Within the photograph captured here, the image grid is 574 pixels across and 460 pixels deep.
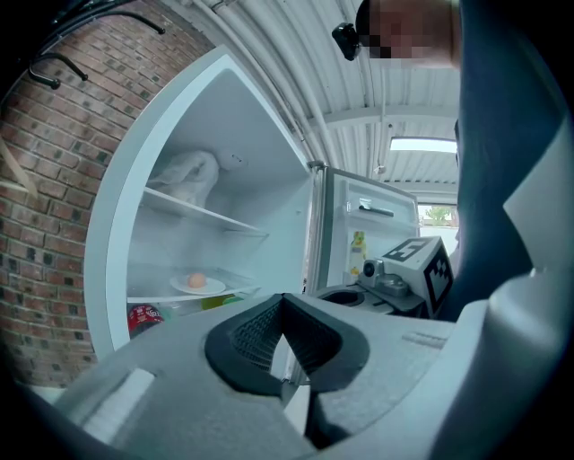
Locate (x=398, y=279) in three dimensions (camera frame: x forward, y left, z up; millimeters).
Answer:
(114, -118, -55)

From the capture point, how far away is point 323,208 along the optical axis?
1.454 feet

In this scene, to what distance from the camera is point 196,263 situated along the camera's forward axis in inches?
20.46

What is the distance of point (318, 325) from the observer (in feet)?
0.218

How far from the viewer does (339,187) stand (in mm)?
446

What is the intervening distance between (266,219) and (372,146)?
2281mm

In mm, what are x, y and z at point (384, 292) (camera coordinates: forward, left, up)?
(117, -103, -68)

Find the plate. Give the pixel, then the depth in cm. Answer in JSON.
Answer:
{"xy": [212, 287], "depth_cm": 33.1}

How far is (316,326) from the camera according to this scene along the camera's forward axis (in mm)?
68

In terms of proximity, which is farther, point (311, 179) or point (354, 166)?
point (354, 166)

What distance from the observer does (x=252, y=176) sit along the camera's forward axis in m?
0.505

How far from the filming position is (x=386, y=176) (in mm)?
2410

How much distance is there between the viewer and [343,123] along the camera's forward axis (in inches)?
53.11

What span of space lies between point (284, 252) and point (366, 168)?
2.761 m

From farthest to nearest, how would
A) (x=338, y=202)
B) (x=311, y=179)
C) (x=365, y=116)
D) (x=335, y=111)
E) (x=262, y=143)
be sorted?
(x=335, y=111)
(x=365, y=116)
(x=311, y=179)
(x=338, y=202)
(x=262, y=143)

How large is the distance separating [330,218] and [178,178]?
1.570 ft

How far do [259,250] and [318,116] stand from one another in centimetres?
145.4

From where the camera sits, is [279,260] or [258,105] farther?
[279,260]
